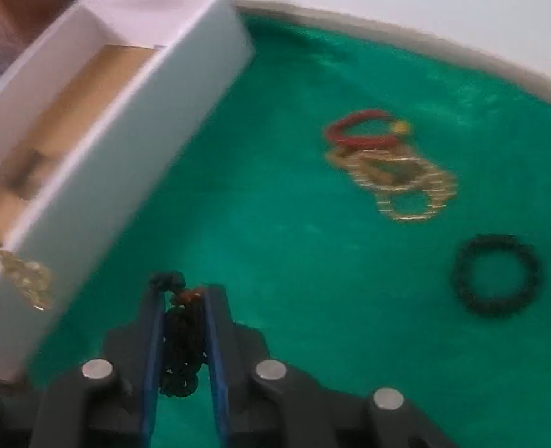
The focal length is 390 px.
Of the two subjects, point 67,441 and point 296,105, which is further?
point 296,105

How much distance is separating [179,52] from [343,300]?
0.903ft

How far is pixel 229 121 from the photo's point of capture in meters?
0.409

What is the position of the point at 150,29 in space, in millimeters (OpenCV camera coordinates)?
(-167, -276, 475)

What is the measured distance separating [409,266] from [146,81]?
0.926 ft

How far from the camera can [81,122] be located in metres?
0.478

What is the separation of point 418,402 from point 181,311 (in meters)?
0.217

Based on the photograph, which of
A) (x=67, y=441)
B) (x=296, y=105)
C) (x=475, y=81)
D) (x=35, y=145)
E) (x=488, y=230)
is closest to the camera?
(x=67, y=441)

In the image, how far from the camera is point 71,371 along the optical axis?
7.0cm

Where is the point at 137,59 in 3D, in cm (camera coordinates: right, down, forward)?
(-20.0, -25.0, 51.5)

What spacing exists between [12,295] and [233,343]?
29.8 cm

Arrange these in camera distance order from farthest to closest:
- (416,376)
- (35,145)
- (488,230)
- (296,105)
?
(35,145)
(296,105)
(488,230)
(416,376)

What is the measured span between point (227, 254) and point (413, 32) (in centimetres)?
28.7

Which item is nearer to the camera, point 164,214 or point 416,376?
point 416,376

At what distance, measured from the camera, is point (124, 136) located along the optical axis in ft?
1.084

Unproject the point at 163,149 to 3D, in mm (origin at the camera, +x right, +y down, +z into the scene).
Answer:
(-115, -77, 381)

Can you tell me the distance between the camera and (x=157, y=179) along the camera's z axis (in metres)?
0.392

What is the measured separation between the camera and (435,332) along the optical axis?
267 mm

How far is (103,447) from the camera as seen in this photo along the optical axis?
0.211 ft

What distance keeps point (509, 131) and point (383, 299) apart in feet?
0.642

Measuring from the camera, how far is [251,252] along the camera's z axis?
332 millimetres

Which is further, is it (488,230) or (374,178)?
(374,178)

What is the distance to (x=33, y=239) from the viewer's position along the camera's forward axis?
0.286 m
